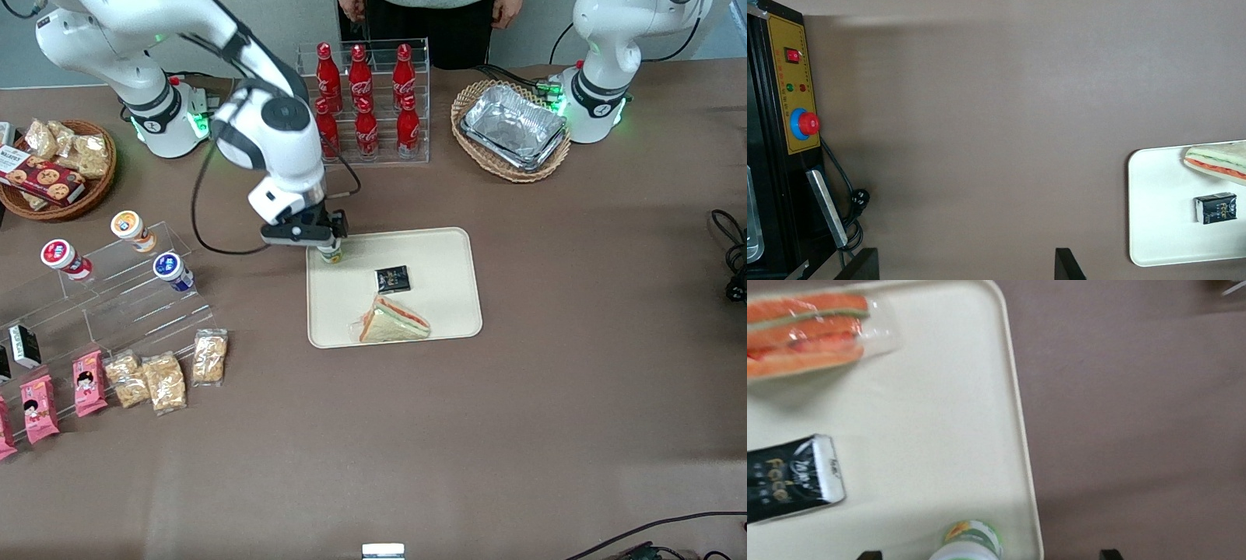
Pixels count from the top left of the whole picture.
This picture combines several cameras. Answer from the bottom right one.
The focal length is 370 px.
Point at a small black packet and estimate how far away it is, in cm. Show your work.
Location: (783, 478)
Edges: (775, 446), (792, 514)
Apparent size = √((792 - 775)² + (514 - 446)²) = 70 px
Real size ≈ 5.3 cm
Depth = focal length · real size / apparent size = 370 · 5.3 / 70 = 28.0 cm
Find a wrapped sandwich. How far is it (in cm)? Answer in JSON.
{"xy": [800, 337], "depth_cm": 23.8}
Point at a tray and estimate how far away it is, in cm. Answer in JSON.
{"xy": [937, 419], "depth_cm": 30.5}
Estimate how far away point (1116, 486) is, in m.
0.313
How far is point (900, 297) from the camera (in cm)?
30.3
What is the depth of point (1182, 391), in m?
0.314
